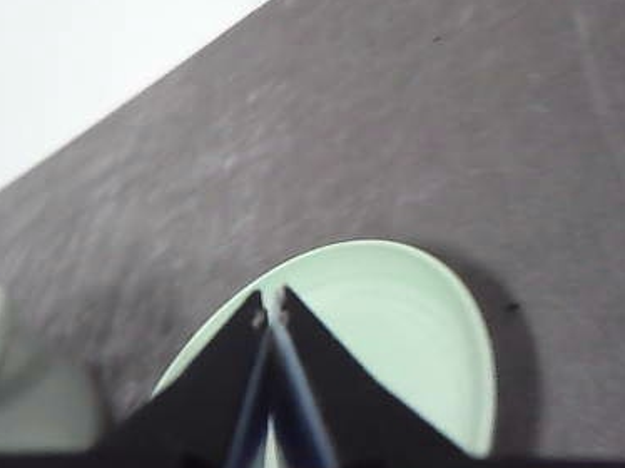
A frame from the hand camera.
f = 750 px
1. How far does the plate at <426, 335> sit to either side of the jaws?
right: 6.8cm
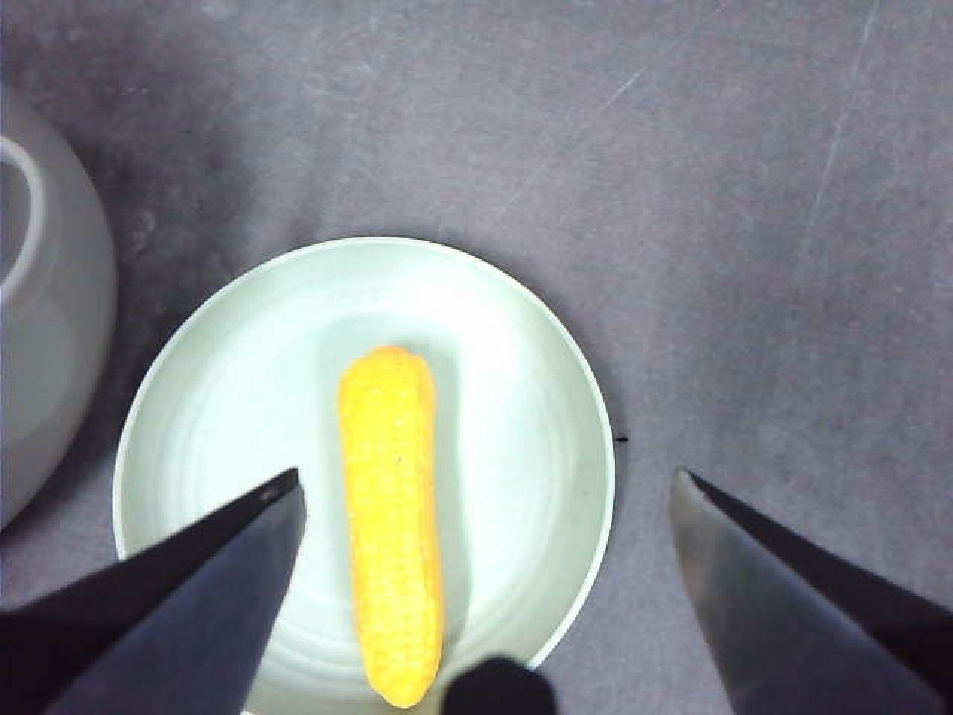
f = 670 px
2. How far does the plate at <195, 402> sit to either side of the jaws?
left: 12.8cm
